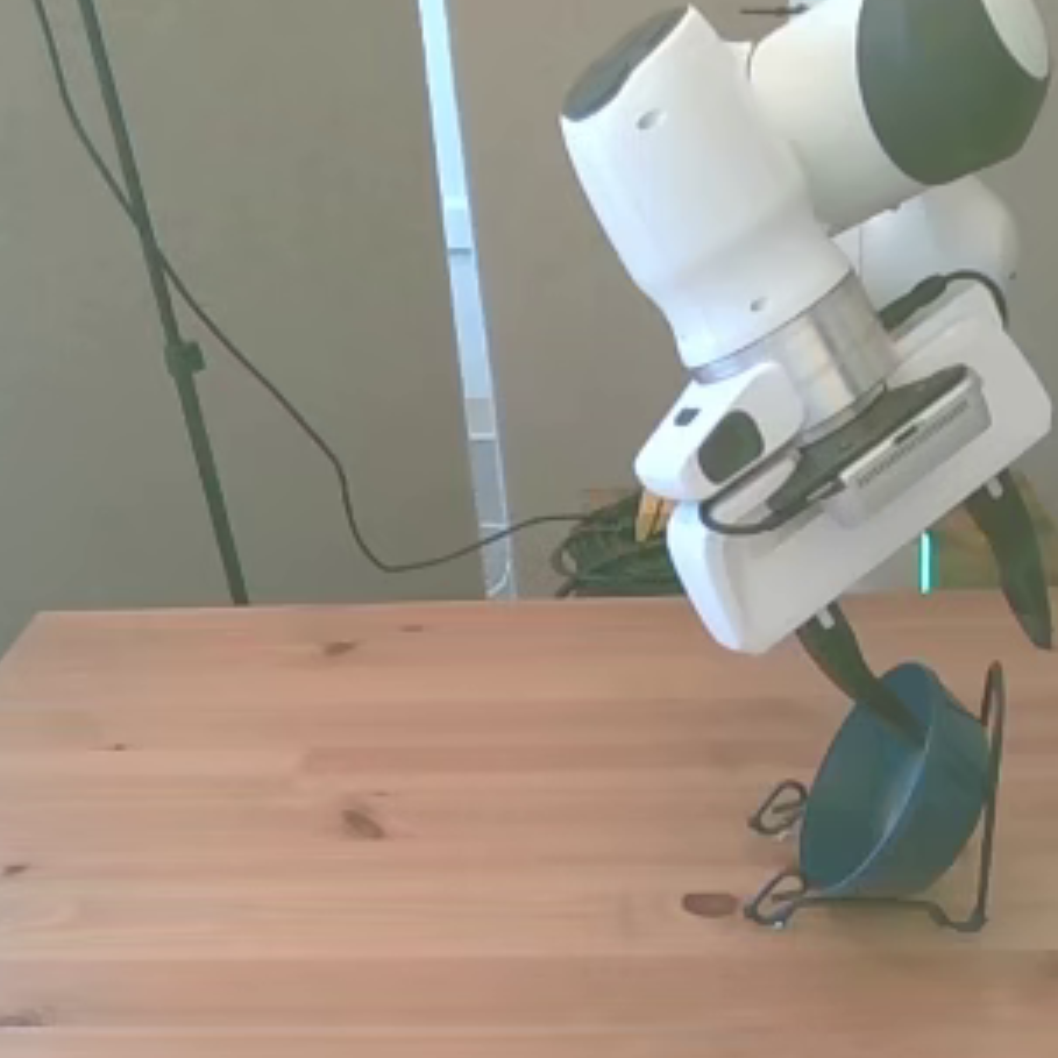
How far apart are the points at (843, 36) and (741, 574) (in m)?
0.233
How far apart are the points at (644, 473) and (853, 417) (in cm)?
9.9
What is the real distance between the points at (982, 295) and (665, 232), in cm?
17.4
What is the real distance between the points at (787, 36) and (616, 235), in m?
0.123
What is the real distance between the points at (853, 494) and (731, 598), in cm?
7.7
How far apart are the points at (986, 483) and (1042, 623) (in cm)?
8.0
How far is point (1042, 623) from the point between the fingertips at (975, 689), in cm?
4.7
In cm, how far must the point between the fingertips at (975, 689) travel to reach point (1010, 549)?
7.4
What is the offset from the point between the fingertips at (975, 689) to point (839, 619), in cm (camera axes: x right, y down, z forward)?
-7.6, -3.3, -4.4
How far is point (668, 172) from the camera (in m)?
0.564
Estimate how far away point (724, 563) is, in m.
0.624
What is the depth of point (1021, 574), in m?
0.684
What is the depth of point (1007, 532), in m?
0.677
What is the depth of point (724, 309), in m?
0.590
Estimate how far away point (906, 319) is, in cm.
64.7
